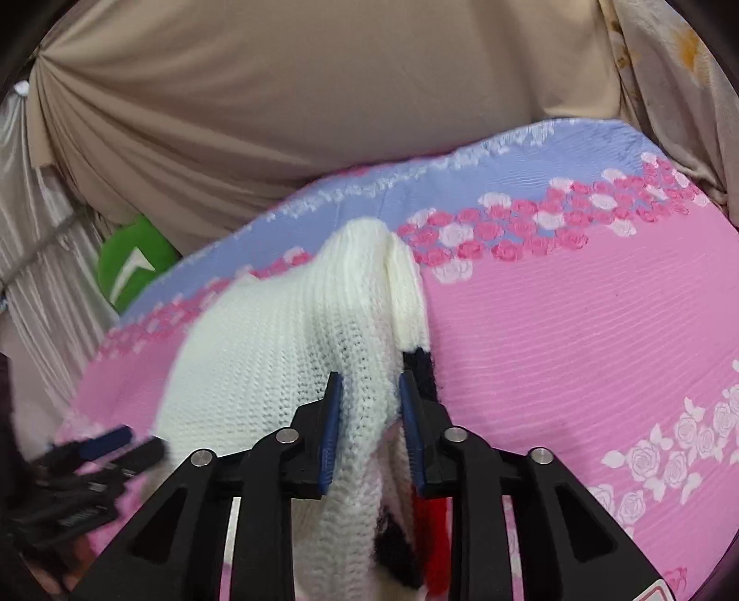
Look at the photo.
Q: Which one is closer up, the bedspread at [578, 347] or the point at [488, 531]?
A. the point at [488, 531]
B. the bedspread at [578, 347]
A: A.
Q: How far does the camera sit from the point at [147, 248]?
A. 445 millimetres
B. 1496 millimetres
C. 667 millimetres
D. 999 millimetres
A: C.
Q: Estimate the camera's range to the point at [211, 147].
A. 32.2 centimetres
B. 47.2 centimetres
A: B.
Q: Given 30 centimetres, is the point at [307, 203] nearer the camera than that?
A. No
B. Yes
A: A.
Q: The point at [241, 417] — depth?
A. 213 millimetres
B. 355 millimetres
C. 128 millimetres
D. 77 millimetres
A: C.
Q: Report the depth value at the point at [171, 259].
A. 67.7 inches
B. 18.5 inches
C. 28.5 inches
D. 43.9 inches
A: C.
